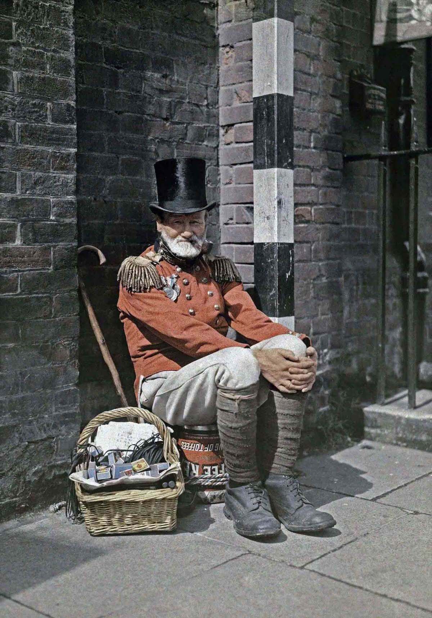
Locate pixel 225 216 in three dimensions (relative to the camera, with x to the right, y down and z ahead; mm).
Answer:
(68, -631, 4984)

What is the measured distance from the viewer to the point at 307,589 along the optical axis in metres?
3.08

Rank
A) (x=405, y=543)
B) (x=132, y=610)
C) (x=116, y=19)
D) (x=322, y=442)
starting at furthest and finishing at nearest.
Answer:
(x=322, y=442) → (x=116, y=19) → (x=405, y=543) → (x=132, y=610)

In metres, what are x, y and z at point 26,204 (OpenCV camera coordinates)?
(-0.99, -0.55, 3.81)

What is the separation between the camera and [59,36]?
3859 mm

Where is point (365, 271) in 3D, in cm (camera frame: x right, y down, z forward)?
(117, -30, 569)

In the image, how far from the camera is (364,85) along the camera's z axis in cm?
536

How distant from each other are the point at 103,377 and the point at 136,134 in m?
1.49

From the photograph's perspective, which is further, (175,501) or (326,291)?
(326,291)

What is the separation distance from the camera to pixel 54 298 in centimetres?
396

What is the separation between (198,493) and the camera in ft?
13.5

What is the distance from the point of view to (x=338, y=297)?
212 inches

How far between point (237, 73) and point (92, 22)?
107 centimetres

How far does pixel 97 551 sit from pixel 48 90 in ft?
7.75

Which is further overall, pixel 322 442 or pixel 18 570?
pixel 322 442

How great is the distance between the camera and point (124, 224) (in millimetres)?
4430

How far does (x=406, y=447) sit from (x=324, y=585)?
7.64 ft

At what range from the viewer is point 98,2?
4.23 meters

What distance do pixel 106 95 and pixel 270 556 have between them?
8.93 feet

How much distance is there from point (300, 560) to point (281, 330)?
1347mm

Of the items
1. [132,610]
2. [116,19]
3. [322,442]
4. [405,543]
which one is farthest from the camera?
[322,442]

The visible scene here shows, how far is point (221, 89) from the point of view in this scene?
16.2ft

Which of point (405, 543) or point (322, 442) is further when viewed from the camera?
point (322, 442)
